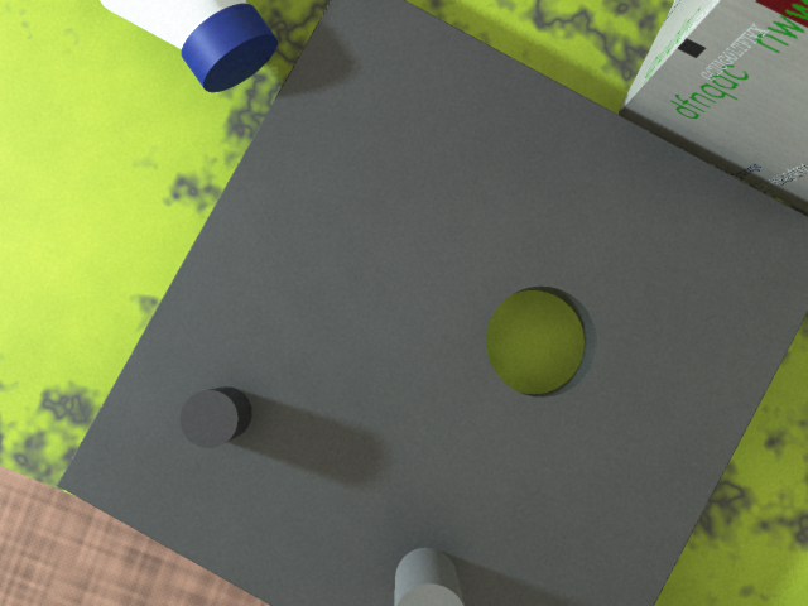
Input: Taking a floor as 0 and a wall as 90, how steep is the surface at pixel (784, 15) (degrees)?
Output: about 90 degrees
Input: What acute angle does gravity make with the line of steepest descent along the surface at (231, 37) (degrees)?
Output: about 82 degrees
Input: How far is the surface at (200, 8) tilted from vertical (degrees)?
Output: about 65 degrees
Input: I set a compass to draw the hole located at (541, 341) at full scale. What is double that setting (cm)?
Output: about 4 centimeters
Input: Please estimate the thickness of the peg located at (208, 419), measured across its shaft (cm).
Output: about 2 centimeters
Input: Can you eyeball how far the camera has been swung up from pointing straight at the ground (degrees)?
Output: about 3 degrees
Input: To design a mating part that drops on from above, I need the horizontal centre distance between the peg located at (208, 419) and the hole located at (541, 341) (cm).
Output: about 11 centimeters
